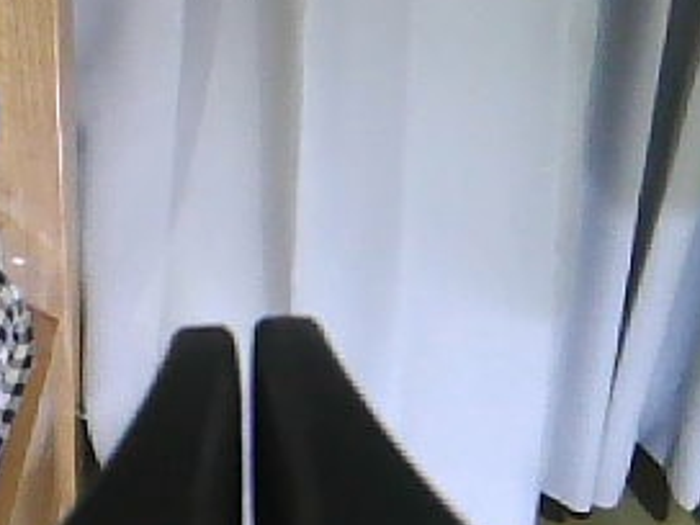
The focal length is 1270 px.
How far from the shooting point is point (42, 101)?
0.877 meters

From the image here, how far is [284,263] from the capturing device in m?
1.015

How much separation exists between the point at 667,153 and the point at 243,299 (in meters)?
0.403

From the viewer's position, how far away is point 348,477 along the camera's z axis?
9.2 centimetres

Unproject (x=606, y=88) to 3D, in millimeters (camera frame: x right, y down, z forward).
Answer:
(219, -149, 1109)

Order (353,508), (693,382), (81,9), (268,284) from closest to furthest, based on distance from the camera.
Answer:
1. (353,508)
2. (81,9)
3. (268,284)
4. (693,382)

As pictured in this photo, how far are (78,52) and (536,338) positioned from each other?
0.474 metres

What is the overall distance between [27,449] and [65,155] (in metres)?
0.206

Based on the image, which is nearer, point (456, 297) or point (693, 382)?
point (456, 297)

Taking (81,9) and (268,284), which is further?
(268,284)

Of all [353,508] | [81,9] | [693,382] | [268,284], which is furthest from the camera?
[693,382]

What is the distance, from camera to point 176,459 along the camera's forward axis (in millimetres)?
93

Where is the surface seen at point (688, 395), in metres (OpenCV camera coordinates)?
(0.340, 0.130, 1.368)

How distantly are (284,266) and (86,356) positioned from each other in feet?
0.620

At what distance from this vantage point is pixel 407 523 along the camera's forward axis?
8.6 centimetres

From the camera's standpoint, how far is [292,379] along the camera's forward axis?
0.106 metres

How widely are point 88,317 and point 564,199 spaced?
39.8 cm

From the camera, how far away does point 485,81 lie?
0.992m

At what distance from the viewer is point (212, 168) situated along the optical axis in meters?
1.017

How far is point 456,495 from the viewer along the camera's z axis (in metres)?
1.276

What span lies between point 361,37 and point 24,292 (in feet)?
1.038

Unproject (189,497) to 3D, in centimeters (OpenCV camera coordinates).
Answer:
(-1.1, 1.6, 8.8)

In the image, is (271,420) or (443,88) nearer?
(271,420)
